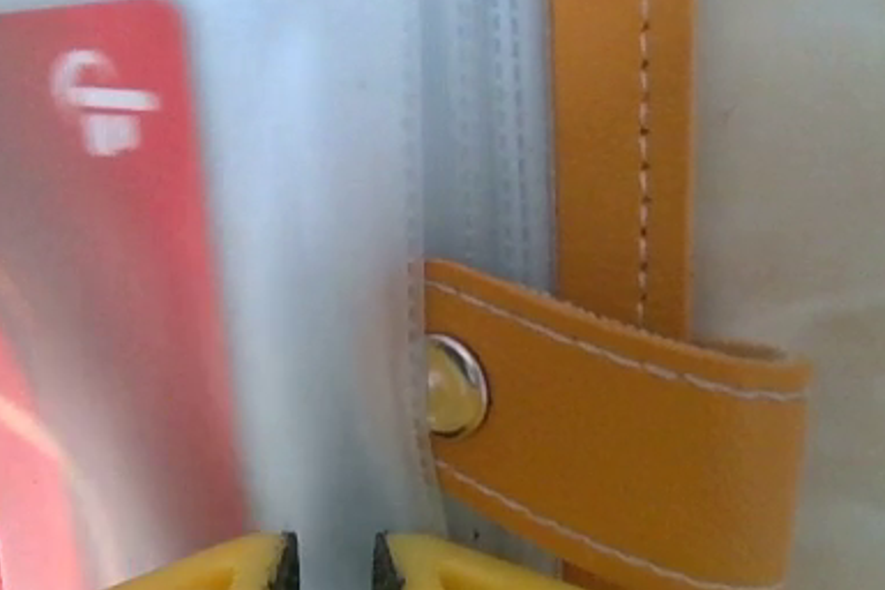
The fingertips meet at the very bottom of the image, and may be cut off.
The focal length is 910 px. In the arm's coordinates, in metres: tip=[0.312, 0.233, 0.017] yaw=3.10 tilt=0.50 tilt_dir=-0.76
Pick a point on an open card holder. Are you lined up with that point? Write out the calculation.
Open card holder: at (614, 91)
Where the gripper would land: (340, 578)
Gap right in the picture ≈ 0.025 m
Gap up in the picture ≈ 0.049 m
Picture right, in the arm's axes = (cos(yaw), sin(yaw)) = (cos(3.10), sin(3.10)) = (-0.999, 0.042)
Picture up, in the arm's axes = (-sin(yaw), cos(yaw)) = (-0.042, -0.999)
Move = gap right · picture right + gap up · picture up = 0.025 · (-0.999, 0.042) + 0.049 · (-0.042, -0.999) = (-0.027, -0.048) m
Goal = tip + move = (0.312, 0.233) + (-0.027, -0.048) = (0.285, 0.185) m
Length of the move = √((-0.027)² + (-0.048)²) = 0.055 m
Lined up (within 0.02 m)? 0.055 ≥ 0.02, so no
